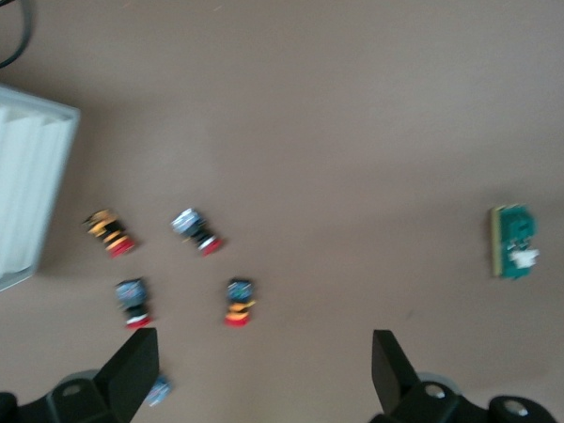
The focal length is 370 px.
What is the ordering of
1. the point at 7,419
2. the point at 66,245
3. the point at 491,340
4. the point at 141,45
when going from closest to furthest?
the point at 7,419 < the point at 141,45 < the point at 66,245 < the point at 491,340

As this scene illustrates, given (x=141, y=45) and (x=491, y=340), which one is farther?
(x=491, y=340)

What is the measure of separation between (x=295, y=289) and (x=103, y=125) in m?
0.416

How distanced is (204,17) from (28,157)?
33.1cm

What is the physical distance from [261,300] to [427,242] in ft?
1.003

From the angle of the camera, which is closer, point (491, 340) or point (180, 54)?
point (180, 54)

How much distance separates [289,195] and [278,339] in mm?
256

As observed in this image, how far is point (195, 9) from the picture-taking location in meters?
0.568

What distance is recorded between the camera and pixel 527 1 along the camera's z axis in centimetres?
58.2

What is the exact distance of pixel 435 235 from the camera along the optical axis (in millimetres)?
629

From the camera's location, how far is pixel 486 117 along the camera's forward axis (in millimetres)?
605

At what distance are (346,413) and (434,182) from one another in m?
0.449

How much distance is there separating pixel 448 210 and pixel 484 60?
0.830 ft

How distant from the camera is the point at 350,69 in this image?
587 millimetres

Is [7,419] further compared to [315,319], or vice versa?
[315,319]

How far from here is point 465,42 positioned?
0.587 m

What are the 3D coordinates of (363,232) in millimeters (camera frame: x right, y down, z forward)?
(140, 37, 624)

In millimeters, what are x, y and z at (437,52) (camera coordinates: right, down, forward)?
(254, -260, 588)

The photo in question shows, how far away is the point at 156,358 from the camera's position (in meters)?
0.156

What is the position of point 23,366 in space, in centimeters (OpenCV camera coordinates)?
(-45.2, 27.0, 63.7)

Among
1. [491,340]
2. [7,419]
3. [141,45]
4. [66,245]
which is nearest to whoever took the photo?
[7,419]

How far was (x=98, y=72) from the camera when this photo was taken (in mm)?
576

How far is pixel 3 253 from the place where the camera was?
1.729 feet
